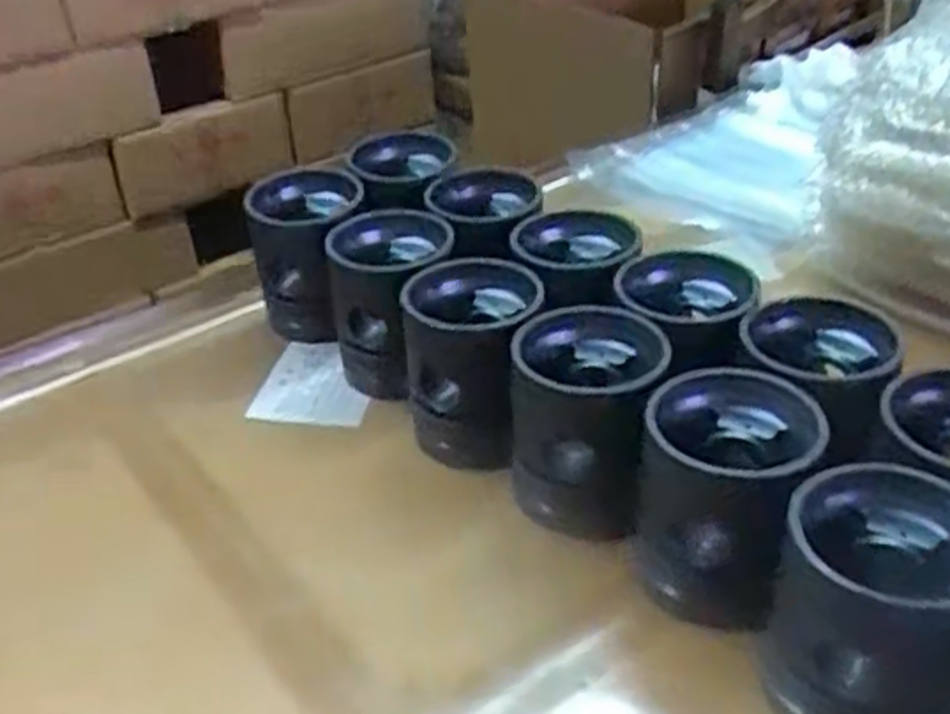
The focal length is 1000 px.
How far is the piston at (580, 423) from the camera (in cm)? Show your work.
Endpoints: (592, 305), (592, 540)
Real size ≈ 14.2 cm
Apparent size = 540 - 305 = 235 px
Depth = focal length · real size / apparent size = 1000 · 14.2 / 235 = 60.4 cm
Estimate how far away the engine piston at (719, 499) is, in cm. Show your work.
Endpoints: (733, 367), (733, 630)
Real size ≈ 14.4 cm
Apparent size = 630 - 367 = 263 px
Depth = focal length · real size / apparent size = 1000 · 14.4 / 263 = 54.8 cm
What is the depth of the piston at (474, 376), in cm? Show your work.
Endpoints: (471, 257), (471, 469)
Real size ≈ 14.2 cm
Apparent size = 469 - 257 = 212 px
Depth = focal length · real size / apparent size = 1000 · 14.2 / 212 = 67.0 cm
